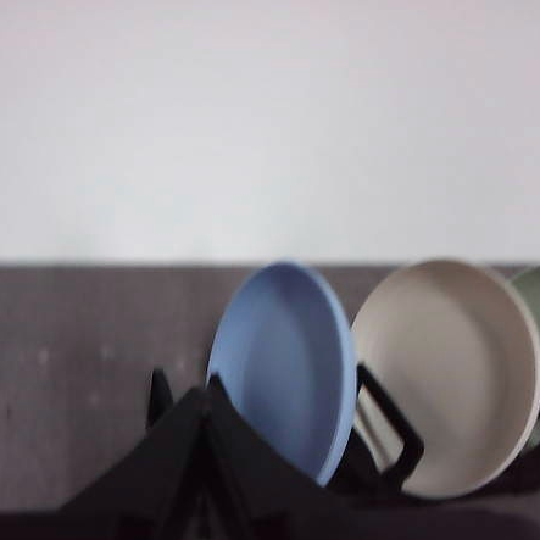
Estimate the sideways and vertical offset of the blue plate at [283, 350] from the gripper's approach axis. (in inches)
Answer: Right 2.6 inches and down 5.3 inches
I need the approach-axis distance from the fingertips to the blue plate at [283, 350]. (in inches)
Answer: 12.2 inches
